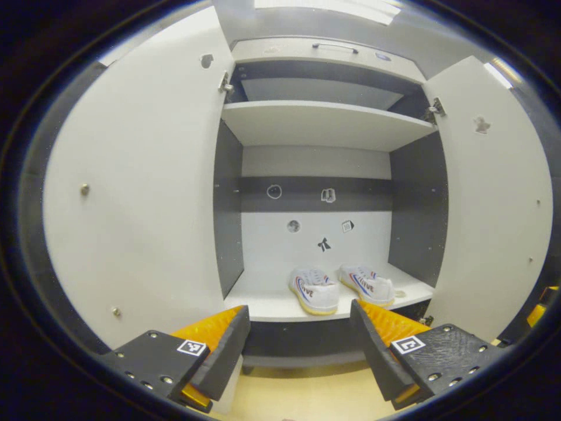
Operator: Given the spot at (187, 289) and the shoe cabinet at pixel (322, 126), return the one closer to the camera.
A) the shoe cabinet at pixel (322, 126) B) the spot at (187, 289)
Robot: B)
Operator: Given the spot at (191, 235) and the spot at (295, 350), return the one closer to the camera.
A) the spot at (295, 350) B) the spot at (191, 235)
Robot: B)
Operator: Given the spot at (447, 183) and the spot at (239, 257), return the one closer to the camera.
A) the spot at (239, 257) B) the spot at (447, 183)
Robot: B)
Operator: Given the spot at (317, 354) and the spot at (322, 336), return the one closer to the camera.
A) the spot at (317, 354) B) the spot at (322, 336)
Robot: A)
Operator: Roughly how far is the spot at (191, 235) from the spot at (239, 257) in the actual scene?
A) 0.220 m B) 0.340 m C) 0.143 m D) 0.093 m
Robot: B)
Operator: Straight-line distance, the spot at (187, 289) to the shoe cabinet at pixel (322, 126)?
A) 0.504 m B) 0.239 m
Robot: A)
